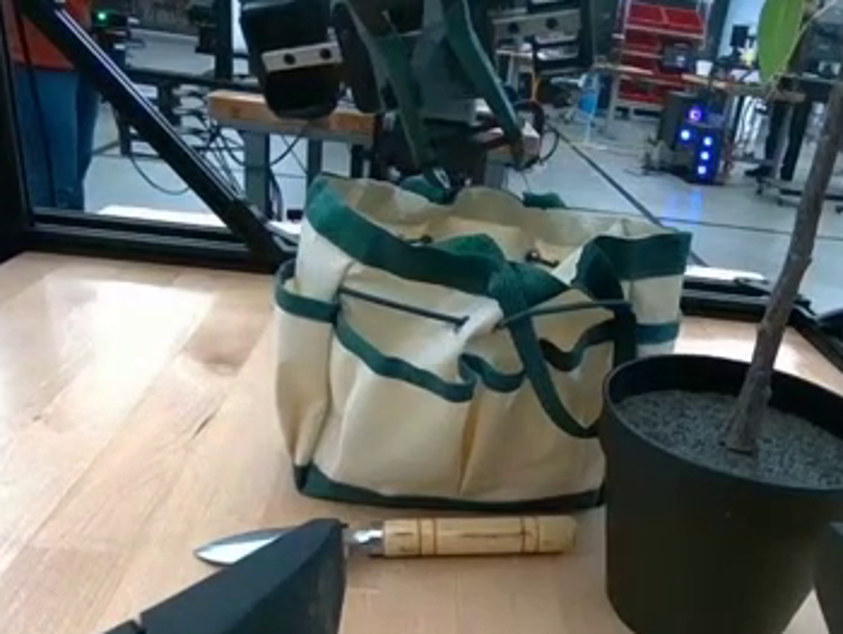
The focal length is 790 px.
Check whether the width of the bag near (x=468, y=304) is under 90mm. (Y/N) N
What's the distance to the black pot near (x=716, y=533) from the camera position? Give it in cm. about 28.6cm
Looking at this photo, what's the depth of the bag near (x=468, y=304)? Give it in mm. about 334mm
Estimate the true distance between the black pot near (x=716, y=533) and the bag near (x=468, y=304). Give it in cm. about 13.9cm
